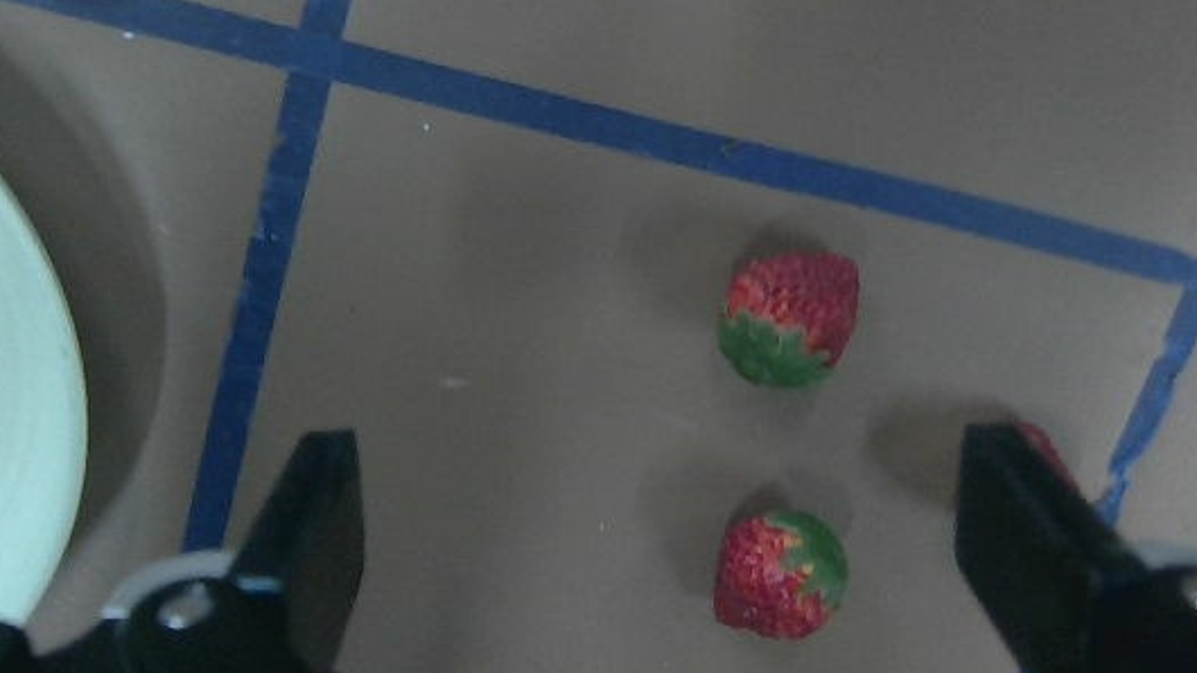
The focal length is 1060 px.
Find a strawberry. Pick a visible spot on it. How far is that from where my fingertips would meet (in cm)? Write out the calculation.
Where the fingertips would meet: pixel (656, 462), depth ≈ 15.9 cm
Strawberry: pixel (784, 324), depth ≈ 24.1 cm
Ahead = object depth - fingertip depth = 24.1 - 15.9 = 8.2 cm
Right of the fingertips ≈ 3.5 cm
Down from the fingertips ≈ -1.2 cm
Straight-line distance = √(ahead² + right² + down²) = √(8.2² + 3.5² + (-1.2)²) = 9.0 cm
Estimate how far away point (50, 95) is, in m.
0.234
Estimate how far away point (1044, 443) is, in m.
0.284
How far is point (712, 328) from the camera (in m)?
0.268
